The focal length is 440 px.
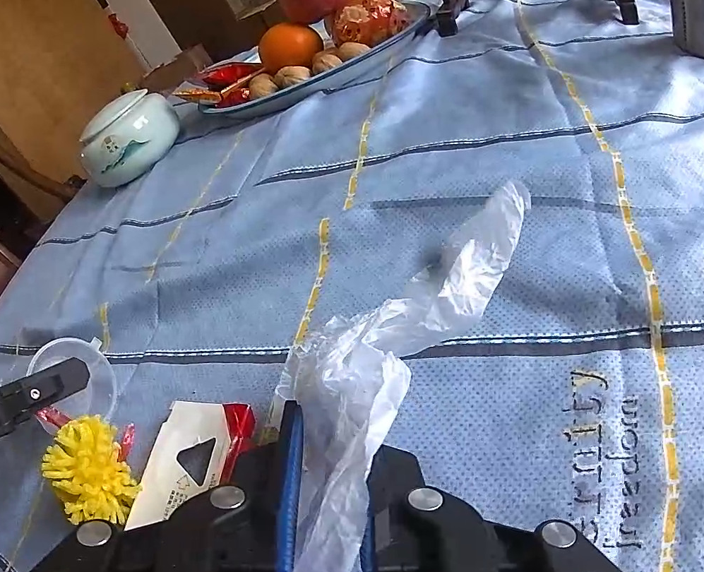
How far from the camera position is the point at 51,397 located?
0.579ft

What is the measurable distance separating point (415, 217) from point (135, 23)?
2665 millimetres

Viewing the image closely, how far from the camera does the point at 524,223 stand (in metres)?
0.194

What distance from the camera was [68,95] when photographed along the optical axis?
1726mm

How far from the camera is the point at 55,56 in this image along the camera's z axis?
1.624 meters

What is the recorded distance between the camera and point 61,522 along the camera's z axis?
0.172m

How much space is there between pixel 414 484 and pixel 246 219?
9.54 inches

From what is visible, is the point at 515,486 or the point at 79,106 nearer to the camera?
the point at 515,486

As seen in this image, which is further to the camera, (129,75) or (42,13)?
(129,75)

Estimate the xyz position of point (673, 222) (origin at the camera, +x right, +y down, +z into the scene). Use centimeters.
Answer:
(14.8, -3.1, 15.9)

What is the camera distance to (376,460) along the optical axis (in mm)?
92

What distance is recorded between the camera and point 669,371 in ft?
0.404

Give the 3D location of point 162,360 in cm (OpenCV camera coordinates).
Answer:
(-10.9, 4.2, 23.1)

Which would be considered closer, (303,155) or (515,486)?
(515,486)

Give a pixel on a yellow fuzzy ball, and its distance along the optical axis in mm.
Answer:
(88, 472), 147 mm

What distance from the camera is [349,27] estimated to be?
391 mm

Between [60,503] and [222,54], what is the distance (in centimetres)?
249.4

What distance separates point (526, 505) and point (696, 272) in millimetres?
116
